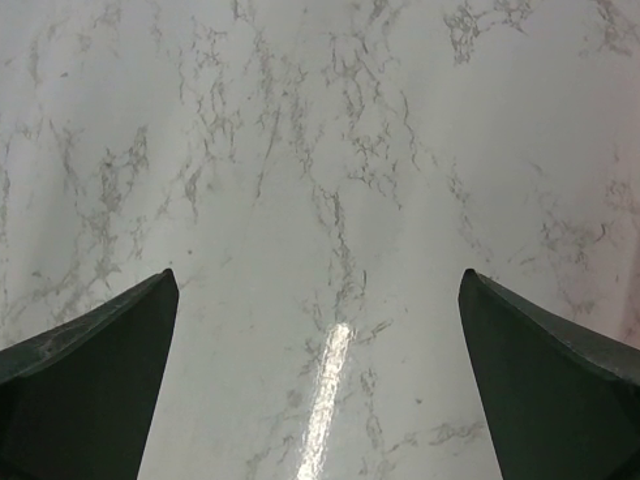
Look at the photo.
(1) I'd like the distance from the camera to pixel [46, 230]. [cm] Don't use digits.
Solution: fifty-four centimetres
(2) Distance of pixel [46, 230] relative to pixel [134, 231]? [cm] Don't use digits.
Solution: twelve centimetres
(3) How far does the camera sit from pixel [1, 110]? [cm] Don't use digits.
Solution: sixty-one centimetres
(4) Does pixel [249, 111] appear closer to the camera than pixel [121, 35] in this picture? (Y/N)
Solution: Y
